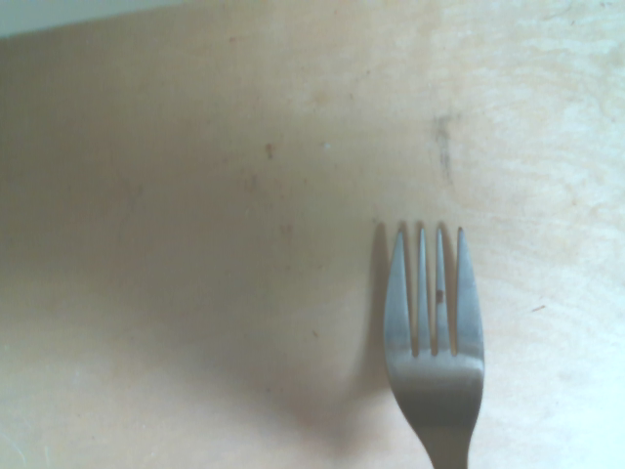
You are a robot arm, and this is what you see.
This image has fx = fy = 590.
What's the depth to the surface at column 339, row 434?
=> 17.6 centimeters.
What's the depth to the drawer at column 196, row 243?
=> 17.5 centimeters.
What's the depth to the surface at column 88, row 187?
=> 17.6 centimeters.
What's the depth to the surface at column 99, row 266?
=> 17.6 centimeters.
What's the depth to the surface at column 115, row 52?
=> 17.4 centimeters.
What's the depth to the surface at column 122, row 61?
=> 17.4 centimeters.
